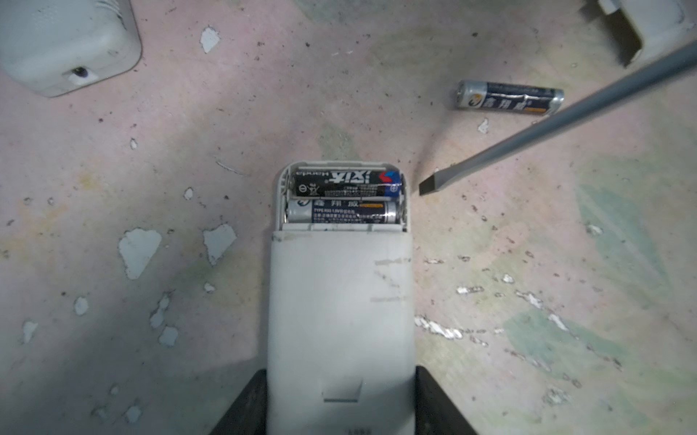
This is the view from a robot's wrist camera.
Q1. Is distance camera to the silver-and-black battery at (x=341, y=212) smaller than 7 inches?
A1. Yes

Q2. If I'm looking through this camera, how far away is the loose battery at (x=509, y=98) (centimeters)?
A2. 11 centimeters

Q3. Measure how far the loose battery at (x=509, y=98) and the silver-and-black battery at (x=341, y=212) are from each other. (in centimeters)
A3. 9 centimeters

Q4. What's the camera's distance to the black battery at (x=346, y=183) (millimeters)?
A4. 96 millimeters

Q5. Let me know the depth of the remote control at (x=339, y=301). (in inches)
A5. 3 inches

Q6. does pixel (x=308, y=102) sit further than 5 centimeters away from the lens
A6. Yes

